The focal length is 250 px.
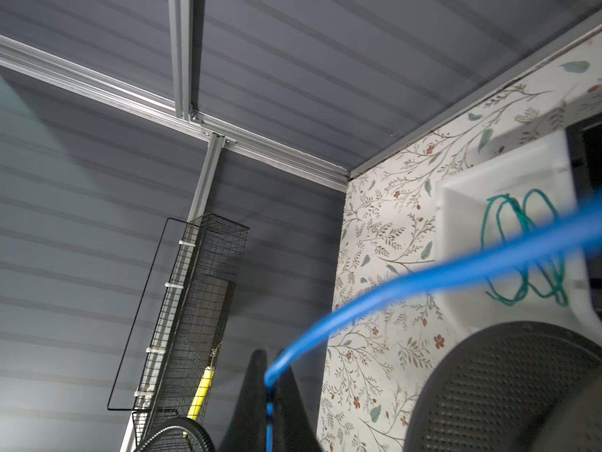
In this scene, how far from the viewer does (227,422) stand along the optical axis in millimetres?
552

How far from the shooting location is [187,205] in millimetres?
583

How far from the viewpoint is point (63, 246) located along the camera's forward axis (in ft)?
1.534

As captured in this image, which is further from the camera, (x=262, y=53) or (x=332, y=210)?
(x=332, y=210)

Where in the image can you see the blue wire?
(431, 273)

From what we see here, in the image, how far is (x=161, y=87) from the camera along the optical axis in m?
0.535

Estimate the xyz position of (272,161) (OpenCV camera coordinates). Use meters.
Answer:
(-0.081, -0.166, 0.685)

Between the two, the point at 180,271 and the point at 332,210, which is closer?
the point at 180,271

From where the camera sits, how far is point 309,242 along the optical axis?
703 mm

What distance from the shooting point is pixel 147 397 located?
477 mm

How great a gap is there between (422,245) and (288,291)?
34.1 cm

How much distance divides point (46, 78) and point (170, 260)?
0.467 m

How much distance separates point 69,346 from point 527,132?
2.648 ft

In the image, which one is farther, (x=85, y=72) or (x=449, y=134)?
(x=85, y=72)

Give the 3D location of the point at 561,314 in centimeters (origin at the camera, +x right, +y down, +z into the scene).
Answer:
(24.3, 7.8, 27.3)

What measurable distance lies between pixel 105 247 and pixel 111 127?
0.263m

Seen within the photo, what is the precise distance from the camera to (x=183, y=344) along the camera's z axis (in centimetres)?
52.2

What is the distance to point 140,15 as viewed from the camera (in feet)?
1.257
